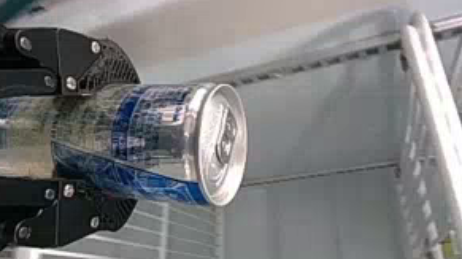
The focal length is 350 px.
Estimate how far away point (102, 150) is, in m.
0.15
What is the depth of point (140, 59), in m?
0.26
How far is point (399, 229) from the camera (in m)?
0.48
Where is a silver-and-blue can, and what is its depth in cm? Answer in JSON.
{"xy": [151, 140], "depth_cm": 14.0}
